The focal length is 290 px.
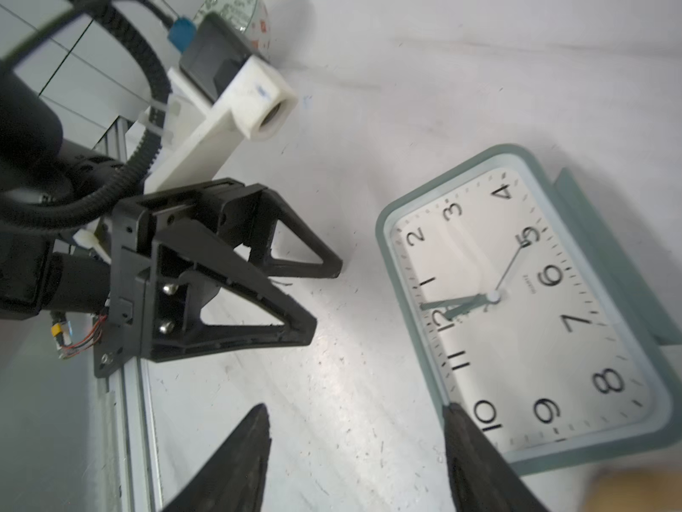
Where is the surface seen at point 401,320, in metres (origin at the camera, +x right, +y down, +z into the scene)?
(0.044, 0.043, 0.203)

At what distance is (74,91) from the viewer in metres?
0.48

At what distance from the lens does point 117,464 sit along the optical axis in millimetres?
317

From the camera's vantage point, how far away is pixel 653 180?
151 millimetres

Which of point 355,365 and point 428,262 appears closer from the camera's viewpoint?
point 428,262

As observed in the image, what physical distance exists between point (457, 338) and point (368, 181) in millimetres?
138

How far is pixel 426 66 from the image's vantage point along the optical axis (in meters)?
0.24

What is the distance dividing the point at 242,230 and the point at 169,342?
0.09 metres

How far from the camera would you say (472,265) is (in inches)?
6.46

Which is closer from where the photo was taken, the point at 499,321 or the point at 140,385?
the point at 499,321

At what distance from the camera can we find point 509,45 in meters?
0.21

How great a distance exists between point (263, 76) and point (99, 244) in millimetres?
128

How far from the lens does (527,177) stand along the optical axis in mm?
160

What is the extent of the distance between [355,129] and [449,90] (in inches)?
3.32

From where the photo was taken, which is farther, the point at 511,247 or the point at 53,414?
the point at 53,414

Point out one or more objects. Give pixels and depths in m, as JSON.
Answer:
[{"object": "clock", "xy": [525, 310], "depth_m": 0.147}]

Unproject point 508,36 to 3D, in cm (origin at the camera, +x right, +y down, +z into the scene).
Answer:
(13.0, -15.8, 21.3)

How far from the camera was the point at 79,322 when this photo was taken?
406 millimetres
